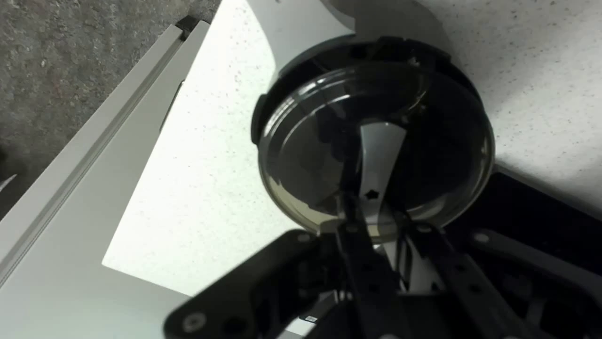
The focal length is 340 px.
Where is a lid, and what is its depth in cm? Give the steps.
Position in the image: (383, 121)
Endpoints: (259, 149), (493, 141)
Span in pixels = sqrt((493 - 259)^2 + (149 - 141)^2) = 234 px
Real span ≈ 10.3 cm
Depth = focal length * real span / span in pixels = 340 * 10.3 / 234 = 15.0 cm
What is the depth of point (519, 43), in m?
0.210
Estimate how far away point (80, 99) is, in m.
1.400
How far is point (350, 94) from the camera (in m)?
0.134
